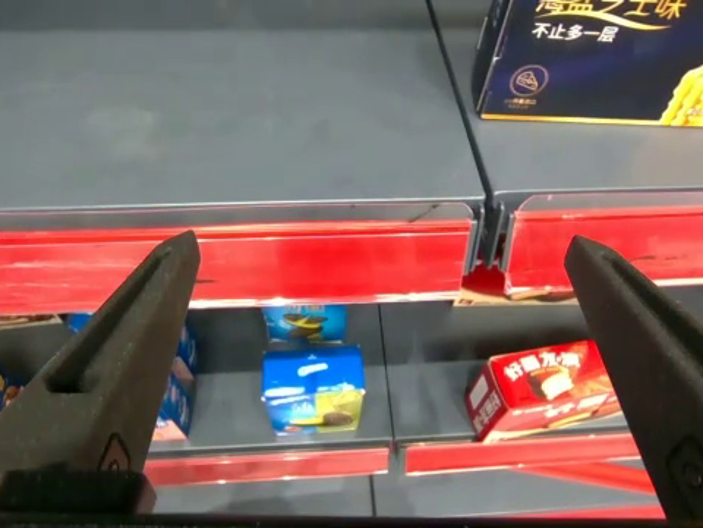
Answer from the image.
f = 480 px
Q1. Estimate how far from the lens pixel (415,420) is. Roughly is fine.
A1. That's 53 centimetres.

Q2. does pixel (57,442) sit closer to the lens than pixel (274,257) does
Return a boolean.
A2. true

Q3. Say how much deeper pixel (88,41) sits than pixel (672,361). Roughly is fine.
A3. Around 18 centimetres deeper.

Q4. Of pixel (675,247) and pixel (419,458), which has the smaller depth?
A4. Pixel (675,247) sits closer.

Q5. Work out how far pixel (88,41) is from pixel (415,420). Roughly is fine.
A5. Best guess: 45 centimetres.

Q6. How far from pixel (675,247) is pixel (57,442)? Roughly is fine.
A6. I get 25 centimetres.

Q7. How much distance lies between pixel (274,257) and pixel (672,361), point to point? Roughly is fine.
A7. Roughly 15 centimetres.

